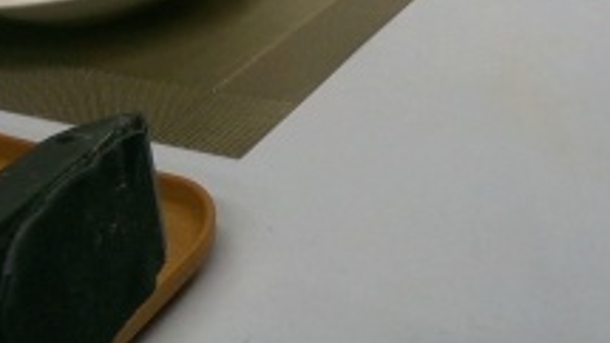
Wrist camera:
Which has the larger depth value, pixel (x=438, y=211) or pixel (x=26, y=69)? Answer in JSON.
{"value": "pixel (x=26, y=69)"}
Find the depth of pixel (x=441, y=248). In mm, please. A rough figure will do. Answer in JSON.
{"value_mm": 211}
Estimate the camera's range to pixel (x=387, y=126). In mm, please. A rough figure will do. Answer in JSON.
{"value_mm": 284}
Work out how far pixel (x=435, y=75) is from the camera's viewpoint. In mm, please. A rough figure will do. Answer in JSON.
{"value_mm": 317}
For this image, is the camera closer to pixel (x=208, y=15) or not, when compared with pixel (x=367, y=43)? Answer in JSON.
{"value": false}
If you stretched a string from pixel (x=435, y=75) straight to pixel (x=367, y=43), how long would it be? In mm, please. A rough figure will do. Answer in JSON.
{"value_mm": 60}
